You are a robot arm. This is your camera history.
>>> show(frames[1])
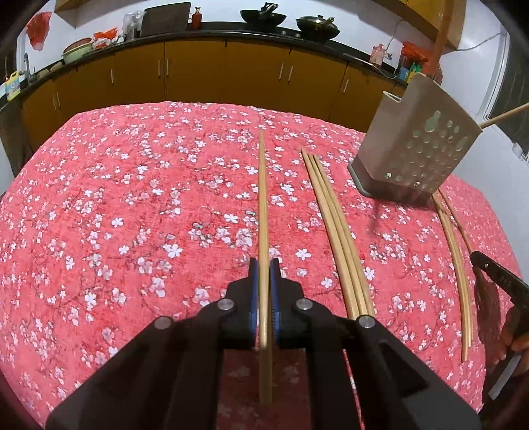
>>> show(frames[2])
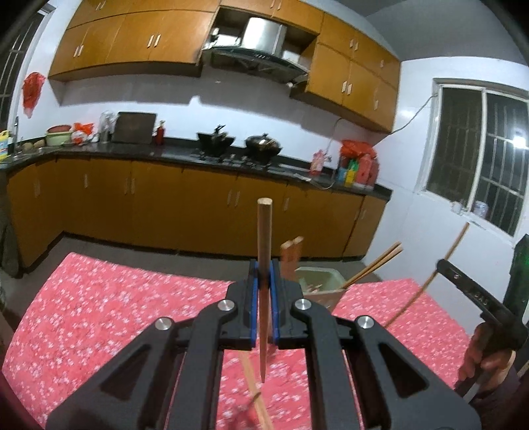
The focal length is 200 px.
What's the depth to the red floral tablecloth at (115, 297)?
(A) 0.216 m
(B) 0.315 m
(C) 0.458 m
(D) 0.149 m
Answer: B
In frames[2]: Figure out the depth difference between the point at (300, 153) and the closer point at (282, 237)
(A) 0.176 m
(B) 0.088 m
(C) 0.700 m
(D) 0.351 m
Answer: D
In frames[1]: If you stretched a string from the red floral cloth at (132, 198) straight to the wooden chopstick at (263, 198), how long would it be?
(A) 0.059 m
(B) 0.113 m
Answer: B
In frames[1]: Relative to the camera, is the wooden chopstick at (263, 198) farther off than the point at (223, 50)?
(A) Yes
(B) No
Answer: B
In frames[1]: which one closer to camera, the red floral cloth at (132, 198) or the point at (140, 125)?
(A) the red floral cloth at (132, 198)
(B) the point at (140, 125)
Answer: A
